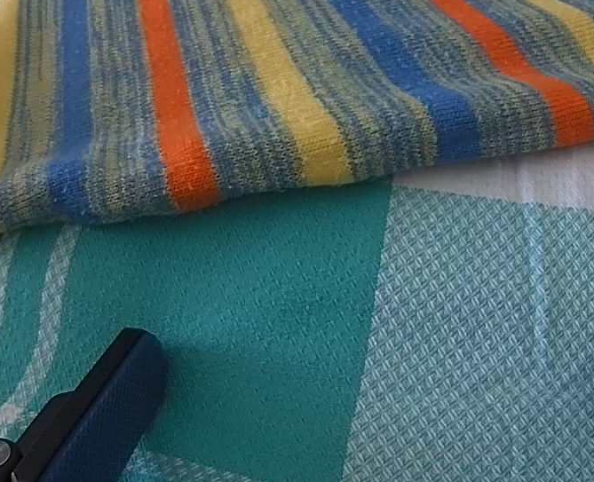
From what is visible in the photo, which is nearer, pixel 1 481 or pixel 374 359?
pixel 1 481

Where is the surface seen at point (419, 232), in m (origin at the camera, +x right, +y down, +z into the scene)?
(0.025, -0.002, 0.110)

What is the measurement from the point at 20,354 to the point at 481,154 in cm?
10.9

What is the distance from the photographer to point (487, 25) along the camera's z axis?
0.129 m

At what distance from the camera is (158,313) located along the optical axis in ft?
0.353

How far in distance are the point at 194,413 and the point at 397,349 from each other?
0.132 feet

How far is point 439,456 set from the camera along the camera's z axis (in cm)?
8.7

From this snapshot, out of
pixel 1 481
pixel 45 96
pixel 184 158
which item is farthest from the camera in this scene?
pixel 45 96

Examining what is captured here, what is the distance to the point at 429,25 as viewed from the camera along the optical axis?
131 millimetres

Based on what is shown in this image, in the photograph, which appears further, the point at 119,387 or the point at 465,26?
the point at 465,26

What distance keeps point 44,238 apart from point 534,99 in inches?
4.59

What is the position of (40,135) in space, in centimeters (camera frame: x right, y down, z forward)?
(-6.7, -2.5, 12.9)

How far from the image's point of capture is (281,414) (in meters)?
0.095

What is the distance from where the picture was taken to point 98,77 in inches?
5.40

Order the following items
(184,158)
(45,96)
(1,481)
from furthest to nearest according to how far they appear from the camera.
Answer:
(45,96)
(184,158)
(1,481)

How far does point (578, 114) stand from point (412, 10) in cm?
5.5

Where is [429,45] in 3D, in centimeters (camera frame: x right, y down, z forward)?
(3.2, -4.9, 12.8)

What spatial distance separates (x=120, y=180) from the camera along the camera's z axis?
114 mm

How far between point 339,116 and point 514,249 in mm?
46

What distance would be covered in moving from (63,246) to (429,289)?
8.0cm

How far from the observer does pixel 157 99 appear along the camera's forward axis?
130 millimetres

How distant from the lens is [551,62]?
12.2 centimetres

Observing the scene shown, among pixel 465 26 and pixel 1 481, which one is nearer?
pixel 1 481
